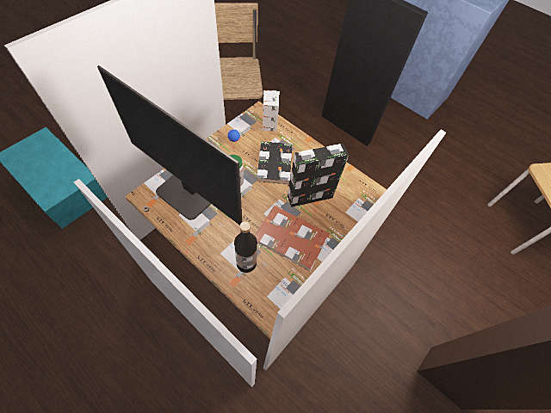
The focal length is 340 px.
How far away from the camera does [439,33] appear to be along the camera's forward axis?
2.439m

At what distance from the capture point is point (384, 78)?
88.22 inches

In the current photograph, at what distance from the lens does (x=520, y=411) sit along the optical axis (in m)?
1.840

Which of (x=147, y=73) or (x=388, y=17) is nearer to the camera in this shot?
(x=147, y=73)

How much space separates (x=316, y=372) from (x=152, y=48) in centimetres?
179.5

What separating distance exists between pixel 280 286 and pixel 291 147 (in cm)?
63.9

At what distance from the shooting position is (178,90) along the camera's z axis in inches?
65.68

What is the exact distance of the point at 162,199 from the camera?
4.588 feet

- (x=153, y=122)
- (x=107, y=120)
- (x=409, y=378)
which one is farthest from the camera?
(x=409, y=378)

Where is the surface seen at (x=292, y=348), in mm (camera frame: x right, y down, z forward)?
(95, 804, 1937)

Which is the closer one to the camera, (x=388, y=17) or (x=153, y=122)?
(x=153, y=122)

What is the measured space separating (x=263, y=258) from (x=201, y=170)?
16.05 inches

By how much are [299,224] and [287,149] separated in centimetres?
38.7

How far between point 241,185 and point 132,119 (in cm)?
48.8

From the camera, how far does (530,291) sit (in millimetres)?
2195

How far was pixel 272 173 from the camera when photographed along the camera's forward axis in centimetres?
147.0

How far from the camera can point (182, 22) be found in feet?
4.748

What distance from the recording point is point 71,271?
2.087 metres

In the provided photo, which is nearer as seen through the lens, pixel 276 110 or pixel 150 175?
pixel 276 110

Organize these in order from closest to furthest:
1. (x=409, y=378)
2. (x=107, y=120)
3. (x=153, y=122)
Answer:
1. (x=153, y=122)
2. (x=107, y=120)
3. (x=409, y=378)

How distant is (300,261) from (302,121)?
1.823 meters

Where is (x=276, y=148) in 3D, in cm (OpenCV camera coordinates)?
(0.6, -26.3, 154.3)

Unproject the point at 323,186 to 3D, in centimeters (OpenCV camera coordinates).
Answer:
(18.8, -8.0, 134.3)
